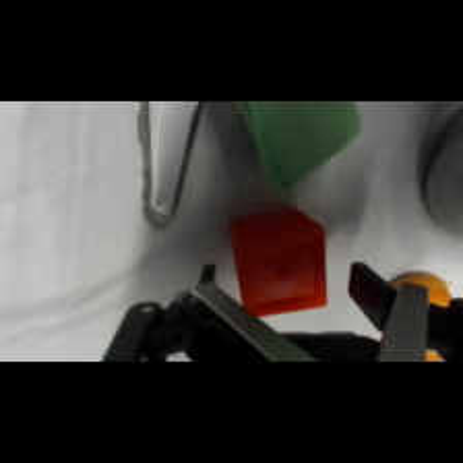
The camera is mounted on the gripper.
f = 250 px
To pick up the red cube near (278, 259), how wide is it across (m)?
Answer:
~0.055m
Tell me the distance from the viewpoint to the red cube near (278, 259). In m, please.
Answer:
~0.156m
